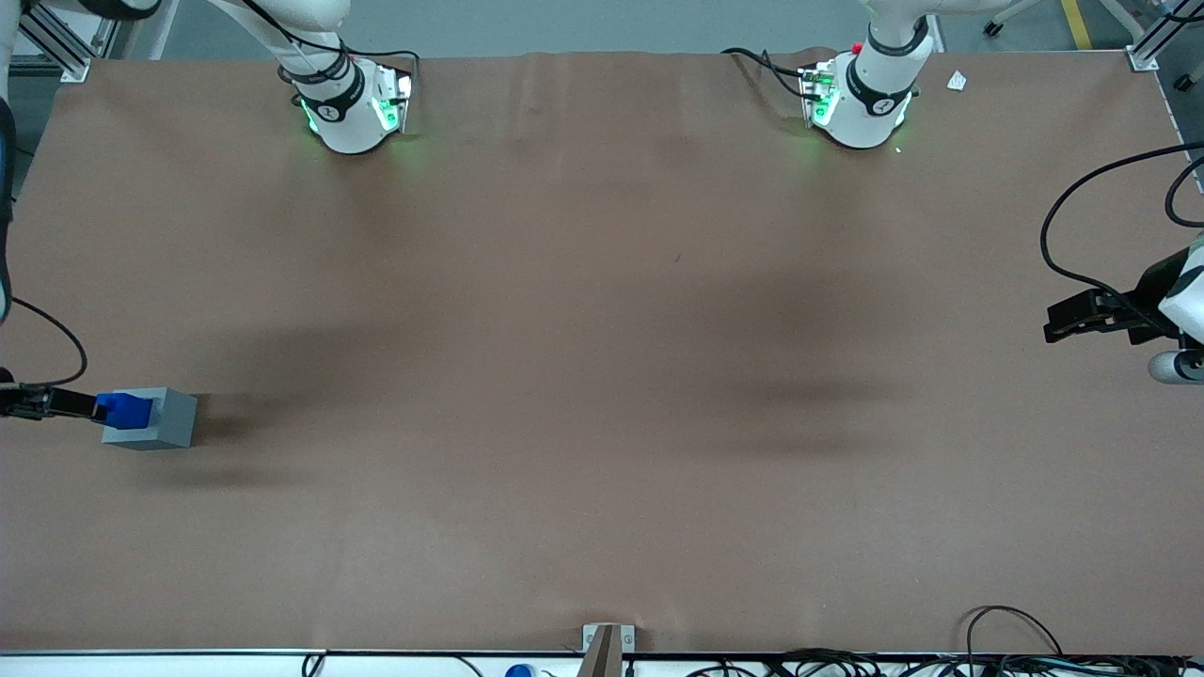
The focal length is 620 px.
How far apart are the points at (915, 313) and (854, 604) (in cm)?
52.8
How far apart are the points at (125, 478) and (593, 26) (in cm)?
218.9
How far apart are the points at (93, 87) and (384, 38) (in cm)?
131.2
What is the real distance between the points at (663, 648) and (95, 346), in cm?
115.3
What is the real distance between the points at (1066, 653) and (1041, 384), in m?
0.43
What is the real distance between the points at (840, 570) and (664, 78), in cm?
102.2
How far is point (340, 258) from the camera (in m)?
1.22
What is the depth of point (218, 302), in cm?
118.3
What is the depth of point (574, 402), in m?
1.10
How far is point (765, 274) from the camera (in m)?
1.18
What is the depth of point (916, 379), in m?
1.10
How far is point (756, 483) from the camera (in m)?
1.04
